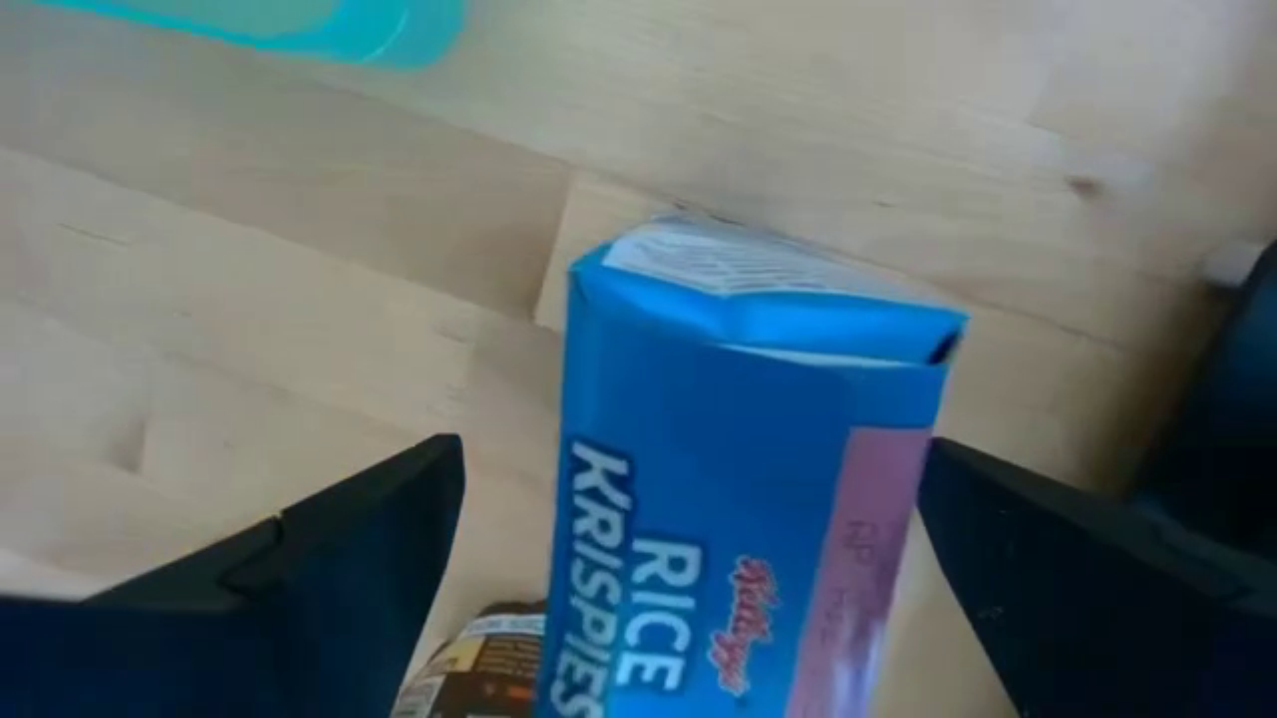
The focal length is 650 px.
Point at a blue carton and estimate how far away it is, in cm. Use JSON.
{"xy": [755, 369], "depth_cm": 6.1}
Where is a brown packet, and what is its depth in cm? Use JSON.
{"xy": [475, 679], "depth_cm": 18.3}
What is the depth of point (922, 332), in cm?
6.4
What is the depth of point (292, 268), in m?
0.196
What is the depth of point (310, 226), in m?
0.192
